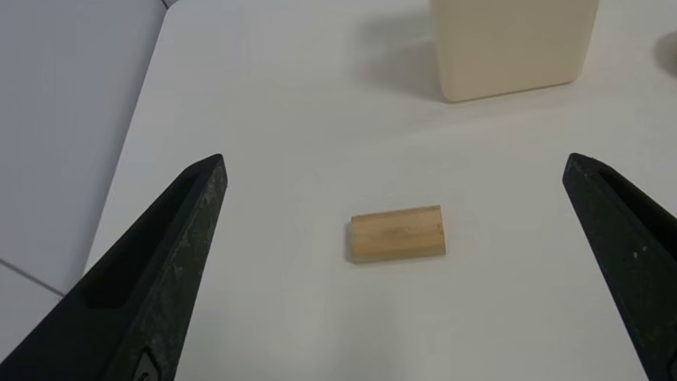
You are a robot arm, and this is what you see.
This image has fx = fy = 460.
The distance between the lens and the point at [538, 184] is thirty-two centimetres.
The distance of the point at [271, 96] from the point at [537, 342] is about thirty-one centimetres.
The camera's distance to the point at [271, 96] comes out to forty-four centimetres.
From the viewpoint of this photo, the point at [537, 342] is twenty-six centimetres away.
The camera sees the point at [354, 318] at a depth of thirty centimetres.
